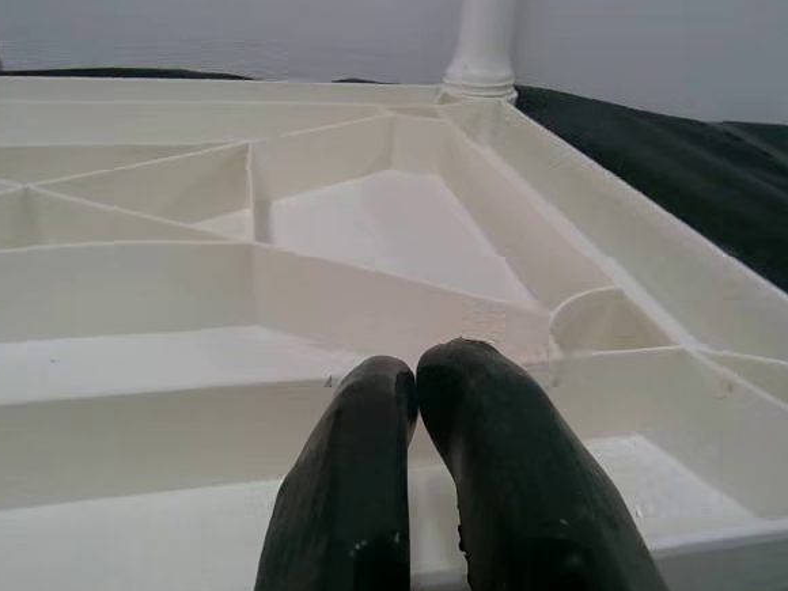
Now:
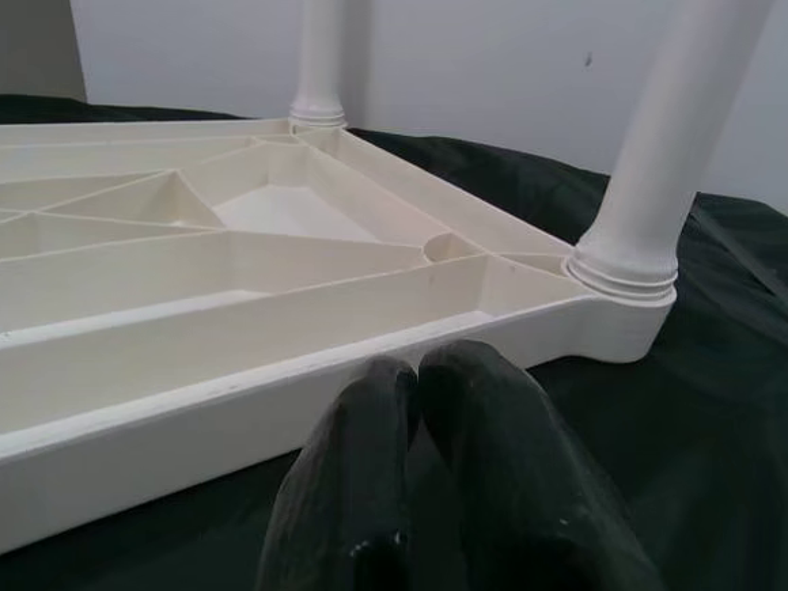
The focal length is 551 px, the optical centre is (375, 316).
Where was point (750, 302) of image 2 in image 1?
out of view
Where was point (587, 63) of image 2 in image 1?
out of view
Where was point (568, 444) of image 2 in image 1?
on the gripper
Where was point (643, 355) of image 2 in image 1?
out of view
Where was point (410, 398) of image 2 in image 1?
on the gripper
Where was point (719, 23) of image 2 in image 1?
out of view
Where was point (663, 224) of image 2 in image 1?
out of view
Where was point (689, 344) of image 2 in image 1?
out of view
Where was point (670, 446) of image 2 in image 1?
out of view
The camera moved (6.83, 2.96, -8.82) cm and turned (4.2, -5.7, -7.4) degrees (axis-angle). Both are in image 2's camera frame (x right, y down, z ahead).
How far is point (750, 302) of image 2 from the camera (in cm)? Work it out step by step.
Match in image 1: out of view, so can't triangulate
Estimated depth ~ 36.6 cm
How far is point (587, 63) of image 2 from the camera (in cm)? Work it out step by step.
Match in image 1: out of view, so can't triangulate
Estimated depth ~ 45.3 cm
